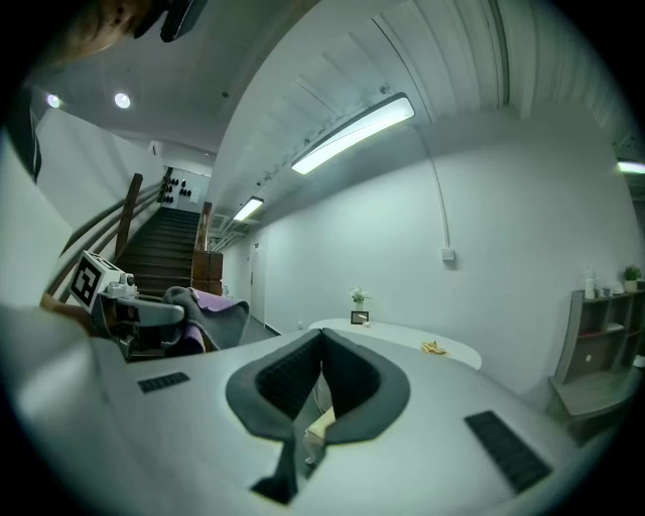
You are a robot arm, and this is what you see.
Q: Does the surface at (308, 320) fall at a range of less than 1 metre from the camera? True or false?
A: False.
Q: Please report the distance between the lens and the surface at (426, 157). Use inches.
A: That's 40.4 inches.
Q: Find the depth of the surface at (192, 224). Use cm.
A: About 308.5 centimetres.
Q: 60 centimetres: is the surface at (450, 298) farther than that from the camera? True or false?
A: True.
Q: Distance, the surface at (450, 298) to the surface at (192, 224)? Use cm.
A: Approximately 485.3 centimetres.
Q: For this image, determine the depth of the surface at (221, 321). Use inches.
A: Depth: 8.3 inches.
